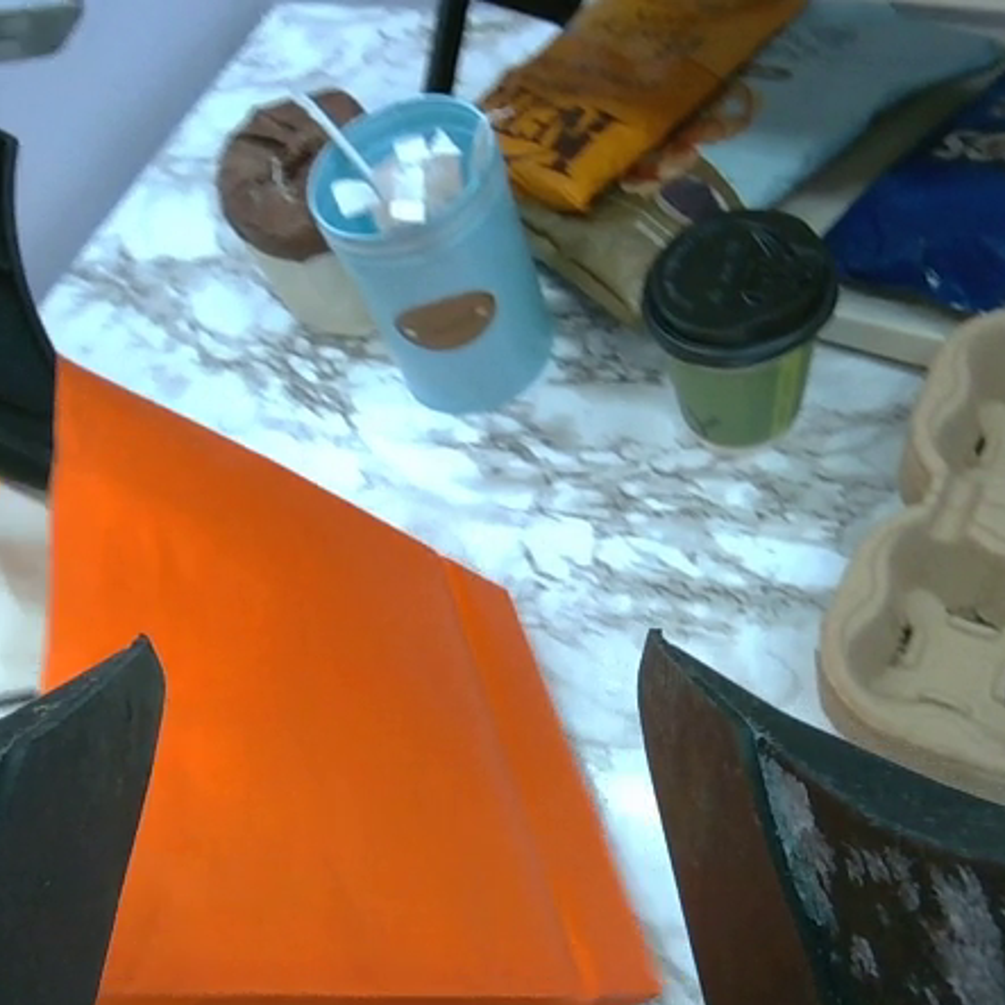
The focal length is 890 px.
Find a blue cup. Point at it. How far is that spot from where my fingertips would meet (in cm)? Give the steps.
Where the fingertips would meet: pixel (396, 667), depth ≈ 14.9 cm
Blue cup: pixel (450, 284), depth ≈ 47.6 cm
Ahead = object depth - fingertip depth = 47.6 - 14.9 = 32.7 cm
Right of the fingertips ≈ 1.5 cm
Down from the fingertips ≈ -16.1 cm
Straight-line distance = sqrt(ahead^2 + right^2 + down^2) = sqrt(32.7^2 + 1.5^2 + (-16.1)^2) = 36.5 cm
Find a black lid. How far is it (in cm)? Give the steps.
Position in the image: (740, 289)
Edge pixels: (645, 289), (835, 289)
Apparent span = 835 - 645 = 190 px
Physical span ≈ 8.5 cm
Depth = focal length * physical span / apparent span = 890 * 8.5 / 190 = 39.8 cm
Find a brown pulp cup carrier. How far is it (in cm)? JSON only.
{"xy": [983, 636], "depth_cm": 38.0}
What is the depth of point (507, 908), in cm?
30.9
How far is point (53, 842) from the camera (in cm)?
10.6
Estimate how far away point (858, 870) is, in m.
0.073
